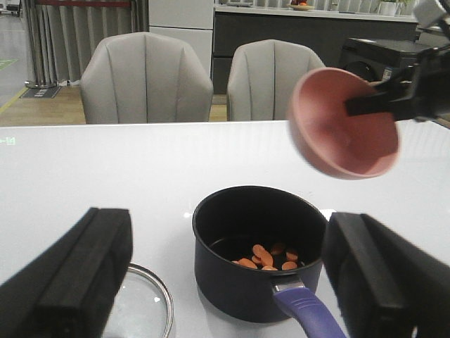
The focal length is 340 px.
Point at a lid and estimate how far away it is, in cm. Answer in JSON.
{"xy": [143, 308], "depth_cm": 40.9}
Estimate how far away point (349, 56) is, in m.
2.346
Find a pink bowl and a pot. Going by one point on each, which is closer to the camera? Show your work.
Pink bowl: pixel (347, 147), depth: about 42.8 cm
Pot: pixel (236, 218), depth: about 51.5 cm
Depths: 42.8 < 51.5
Closer to the camera: pink bowl
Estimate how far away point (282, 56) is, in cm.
145.9
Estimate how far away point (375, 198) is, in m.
0.668
